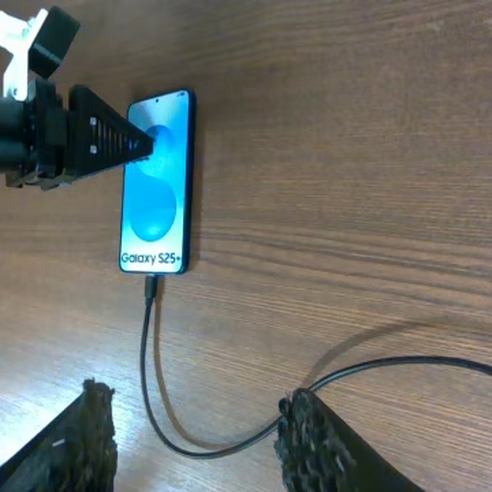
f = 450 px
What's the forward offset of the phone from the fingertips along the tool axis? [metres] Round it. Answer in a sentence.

That'd be 0.30 metres.

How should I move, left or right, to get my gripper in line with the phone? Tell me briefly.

Should be left.

